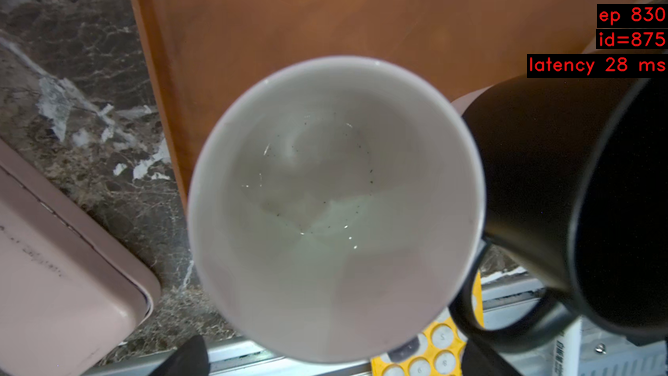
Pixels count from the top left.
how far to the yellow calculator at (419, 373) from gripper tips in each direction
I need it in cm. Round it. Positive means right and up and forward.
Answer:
(6, -10, 6)
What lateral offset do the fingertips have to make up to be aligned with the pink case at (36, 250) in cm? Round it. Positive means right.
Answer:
-13
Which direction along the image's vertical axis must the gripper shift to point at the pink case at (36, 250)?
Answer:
up
